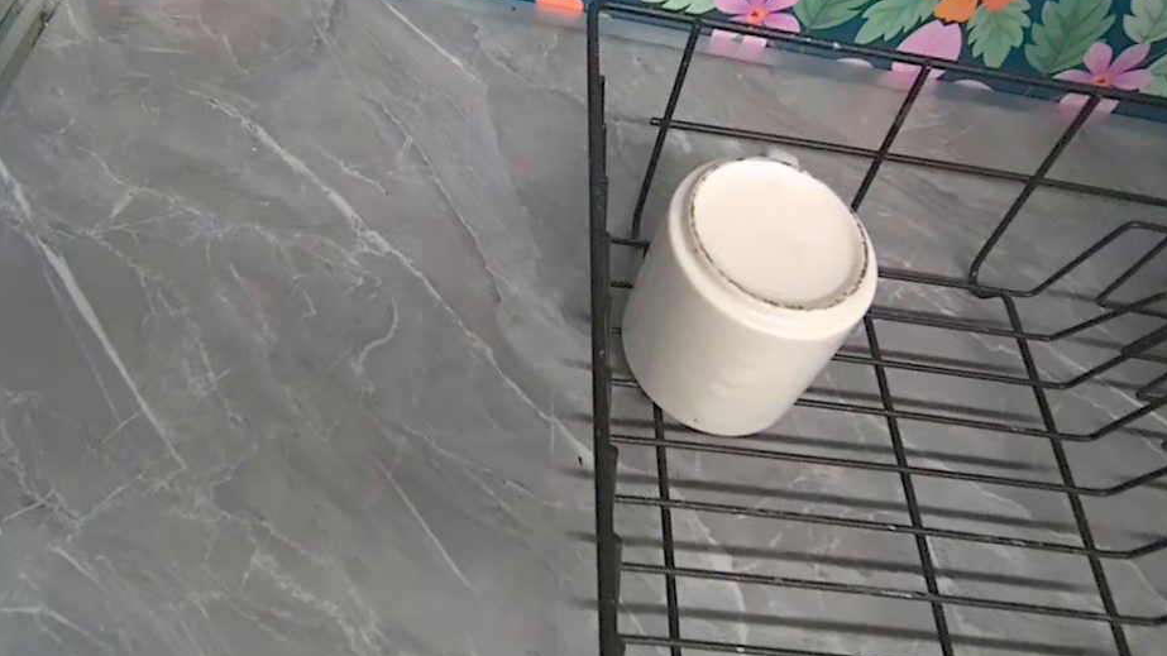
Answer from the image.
Before the grasp: does the white mug fit within a 30 cm grip aperture? Return a boolean. Answer: True
Guess how far the white mug is from the lens. [cm] Answer: 31 cm
